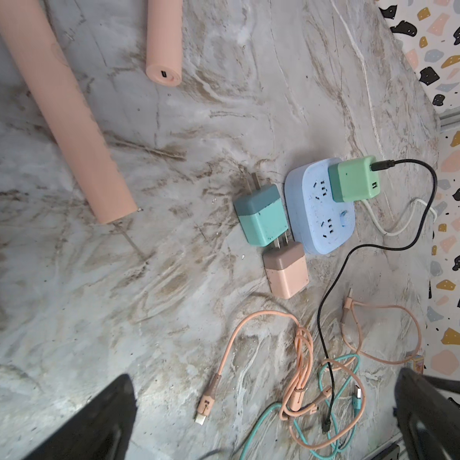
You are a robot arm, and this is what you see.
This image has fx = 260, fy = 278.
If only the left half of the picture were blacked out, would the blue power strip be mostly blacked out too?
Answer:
No.
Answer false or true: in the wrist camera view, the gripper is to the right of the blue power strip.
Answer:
False.
